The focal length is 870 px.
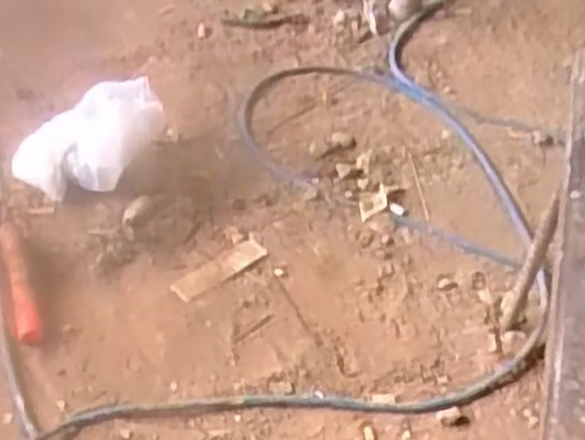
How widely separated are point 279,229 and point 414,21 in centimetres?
62.6

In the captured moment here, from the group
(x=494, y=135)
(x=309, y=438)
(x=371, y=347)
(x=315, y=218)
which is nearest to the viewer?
(x=309, y=438)

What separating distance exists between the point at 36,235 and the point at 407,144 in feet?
1.71

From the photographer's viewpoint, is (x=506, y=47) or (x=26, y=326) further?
(x=506, y=47)

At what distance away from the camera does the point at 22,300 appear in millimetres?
956

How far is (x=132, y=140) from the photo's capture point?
107.2cm

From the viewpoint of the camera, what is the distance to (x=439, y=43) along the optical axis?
149.6cm

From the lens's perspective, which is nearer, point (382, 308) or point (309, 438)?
point (309, 438)

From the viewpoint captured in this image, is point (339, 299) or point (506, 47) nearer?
point (339, 299)

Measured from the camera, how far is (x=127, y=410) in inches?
33.64

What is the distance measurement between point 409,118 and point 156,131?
1.315 ft

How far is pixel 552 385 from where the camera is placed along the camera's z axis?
54.8cm

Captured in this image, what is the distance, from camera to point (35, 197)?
3.468ft

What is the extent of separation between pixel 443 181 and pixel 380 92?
21.4 cm

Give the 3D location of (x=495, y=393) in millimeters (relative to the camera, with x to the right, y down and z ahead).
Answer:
(214, 184, 931)

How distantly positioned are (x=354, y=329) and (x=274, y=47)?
61.3 cm

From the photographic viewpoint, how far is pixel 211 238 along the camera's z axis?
105.1 cm

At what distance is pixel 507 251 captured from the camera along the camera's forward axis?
3.530ft

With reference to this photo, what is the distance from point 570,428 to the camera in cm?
51.8

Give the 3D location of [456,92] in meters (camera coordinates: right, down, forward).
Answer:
(0.249, -0.194, 1.377)

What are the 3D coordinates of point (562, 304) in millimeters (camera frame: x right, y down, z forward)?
(180, 57, 598)

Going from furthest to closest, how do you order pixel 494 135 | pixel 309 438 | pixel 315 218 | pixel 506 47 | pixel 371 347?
pixel 506 47
pixel 494 135
pixel 315 218
pixel 371 347
pixel 309 438

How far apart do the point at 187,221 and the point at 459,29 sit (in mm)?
711
